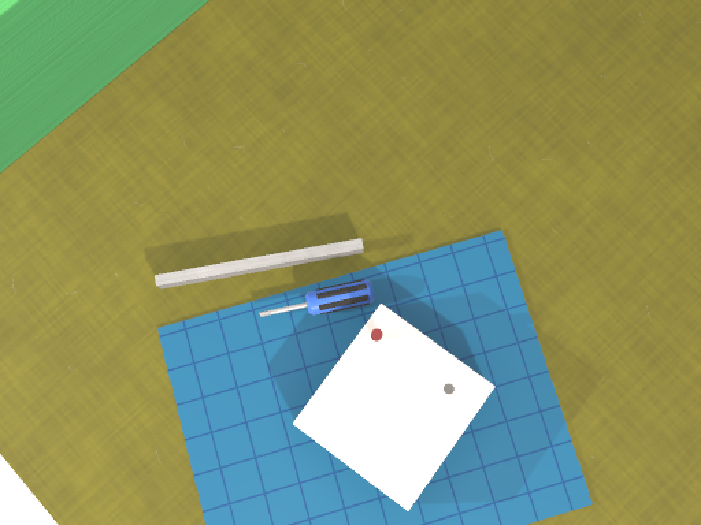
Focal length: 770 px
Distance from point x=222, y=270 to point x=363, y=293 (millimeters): 126
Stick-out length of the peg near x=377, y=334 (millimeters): 18
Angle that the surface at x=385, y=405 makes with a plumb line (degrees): 90
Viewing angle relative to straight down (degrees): 10
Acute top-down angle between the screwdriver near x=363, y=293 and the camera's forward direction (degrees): 77
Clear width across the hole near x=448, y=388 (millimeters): 9
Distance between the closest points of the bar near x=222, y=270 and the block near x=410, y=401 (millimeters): 53
